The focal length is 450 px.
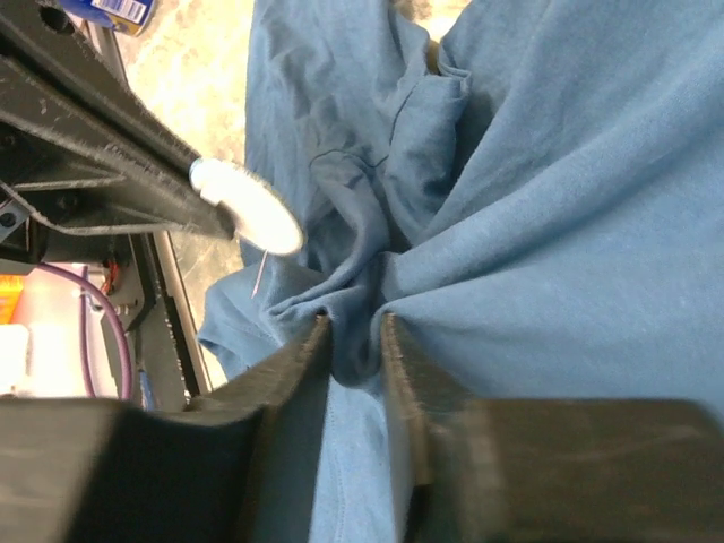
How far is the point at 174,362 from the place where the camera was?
1.152 feet

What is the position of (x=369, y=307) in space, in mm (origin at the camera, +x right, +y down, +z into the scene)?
(-1, 14, 166)

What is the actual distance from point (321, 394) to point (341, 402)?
10.8cm

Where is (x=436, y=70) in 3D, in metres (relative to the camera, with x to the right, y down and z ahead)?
(0.028, -0.085, 0.190)

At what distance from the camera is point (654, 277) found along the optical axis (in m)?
0.129

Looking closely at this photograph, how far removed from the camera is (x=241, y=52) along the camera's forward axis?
12.19 inches

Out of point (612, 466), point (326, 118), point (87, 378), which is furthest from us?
point (87, 378)

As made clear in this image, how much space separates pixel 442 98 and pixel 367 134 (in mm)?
45

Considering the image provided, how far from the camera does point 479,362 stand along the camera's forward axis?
0.150 m

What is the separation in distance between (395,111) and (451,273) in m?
0.072

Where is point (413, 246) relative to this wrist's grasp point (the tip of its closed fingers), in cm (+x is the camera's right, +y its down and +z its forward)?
(2.2, -2.8, 3.2)

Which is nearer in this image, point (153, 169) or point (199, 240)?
point (153, 169)

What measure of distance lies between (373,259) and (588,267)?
0.248 feet

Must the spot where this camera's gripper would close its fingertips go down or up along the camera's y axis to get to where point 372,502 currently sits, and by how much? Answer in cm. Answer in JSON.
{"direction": "down", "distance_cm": 9.3}

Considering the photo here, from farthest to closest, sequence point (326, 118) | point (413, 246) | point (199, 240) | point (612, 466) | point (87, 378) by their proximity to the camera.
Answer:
point (87, 378)
point (199, 240)
point (326, 118)
point (413, 246)
point (612, 466)

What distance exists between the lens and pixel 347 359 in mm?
157

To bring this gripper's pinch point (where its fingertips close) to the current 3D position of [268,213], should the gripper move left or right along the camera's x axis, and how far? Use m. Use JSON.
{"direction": "left", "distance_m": 0.027}

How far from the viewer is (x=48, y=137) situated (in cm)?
13.1

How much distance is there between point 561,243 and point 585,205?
1.5 centimetres

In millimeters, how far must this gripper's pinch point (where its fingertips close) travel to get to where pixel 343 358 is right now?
15

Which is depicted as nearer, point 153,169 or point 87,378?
point 153,169

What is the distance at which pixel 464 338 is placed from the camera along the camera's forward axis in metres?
0.148

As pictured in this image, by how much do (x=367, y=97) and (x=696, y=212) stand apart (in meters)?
0.132

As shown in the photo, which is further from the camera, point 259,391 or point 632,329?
point 632,329

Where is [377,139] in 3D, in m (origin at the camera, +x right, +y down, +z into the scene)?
(0.003, -0.057, 0.194)

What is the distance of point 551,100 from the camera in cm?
15.1

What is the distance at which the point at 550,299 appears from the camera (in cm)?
13.6
